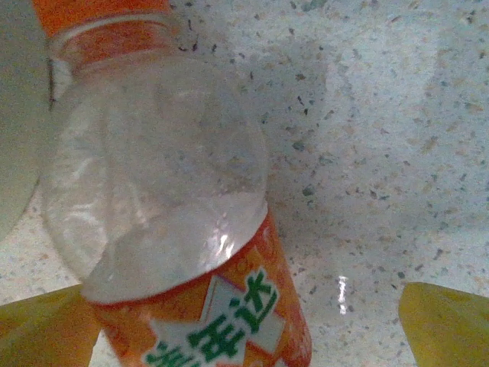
<question>Tell me how to nudge the arm so it's aiming right at the orange-capped bottle. Give it in m. Just the number. Positive means right and up.</question>
<answer>-0.02, 0.04</answer>
<question>Horizontally speaking, is the orange cap right of the tool tip?</question>
<answer>Nope</answer>
<question>Gripper-frame vertical error to the orange cap, in m? Just the number. Count up as positive.</question>
<answer>0.08</answer>
<question>What distance is the orange-capped bottle from the camera at, in m? Just the number.</question>
<answer>0.06</answer>
